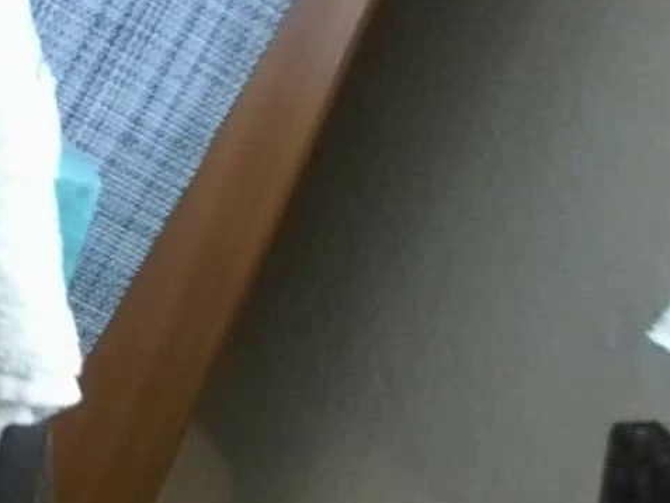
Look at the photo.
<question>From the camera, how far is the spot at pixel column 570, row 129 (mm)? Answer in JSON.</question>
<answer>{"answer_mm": 411}</answer>
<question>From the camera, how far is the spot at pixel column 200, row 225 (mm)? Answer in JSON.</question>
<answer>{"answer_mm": 390}</answer>
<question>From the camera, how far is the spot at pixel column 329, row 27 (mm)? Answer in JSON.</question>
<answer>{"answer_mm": 386}</answer>
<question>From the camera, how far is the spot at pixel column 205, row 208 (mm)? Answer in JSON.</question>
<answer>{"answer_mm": 389}</answer>
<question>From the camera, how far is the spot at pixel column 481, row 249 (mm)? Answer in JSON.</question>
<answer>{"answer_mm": 428}</answer>
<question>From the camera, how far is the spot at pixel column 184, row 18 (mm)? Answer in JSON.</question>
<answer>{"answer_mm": 362}</answer>
